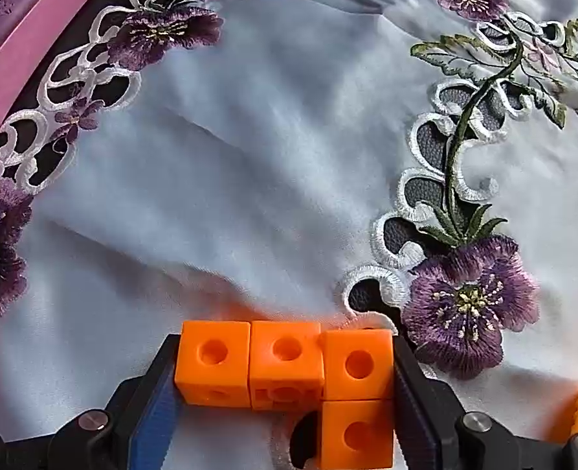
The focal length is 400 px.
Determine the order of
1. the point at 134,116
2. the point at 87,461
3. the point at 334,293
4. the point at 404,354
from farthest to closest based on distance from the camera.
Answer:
the point at 134,116, the point at 334,293, the point at 404,354, the point at 87,461

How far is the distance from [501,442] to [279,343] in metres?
0.062

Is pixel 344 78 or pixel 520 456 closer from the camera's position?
pixel 520 456

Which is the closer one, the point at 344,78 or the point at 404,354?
the point at 404,354

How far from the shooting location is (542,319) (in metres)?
0.125

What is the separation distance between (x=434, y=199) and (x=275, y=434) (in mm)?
101

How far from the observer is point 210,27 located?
178 mm

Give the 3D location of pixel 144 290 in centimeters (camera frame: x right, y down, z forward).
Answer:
(-4.7, 1.8, 12.3)

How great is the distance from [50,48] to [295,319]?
0.626 feet

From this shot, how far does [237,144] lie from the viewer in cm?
14.9

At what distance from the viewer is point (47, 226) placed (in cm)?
12.9

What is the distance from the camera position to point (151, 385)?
0.290 ft

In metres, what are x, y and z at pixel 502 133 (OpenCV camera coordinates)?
(0.098, -0.046, 0.160)

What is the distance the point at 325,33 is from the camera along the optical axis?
0.179 meters

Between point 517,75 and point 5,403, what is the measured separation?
0.273m

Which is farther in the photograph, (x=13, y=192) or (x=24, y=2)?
(x=24, y=2)

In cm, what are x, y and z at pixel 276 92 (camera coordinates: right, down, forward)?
(-0.5, -6.0, 16.1)

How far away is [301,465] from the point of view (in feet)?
0.335

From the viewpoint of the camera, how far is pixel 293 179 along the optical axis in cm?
14.3

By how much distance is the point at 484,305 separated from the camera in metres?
0.127

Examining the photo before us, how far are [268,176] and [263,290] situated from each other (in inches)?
1.70

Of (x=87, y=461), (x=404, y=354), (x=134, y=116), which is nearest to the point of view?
(x=87, y=461)

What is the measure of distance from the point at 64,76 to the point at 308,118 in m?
0.123
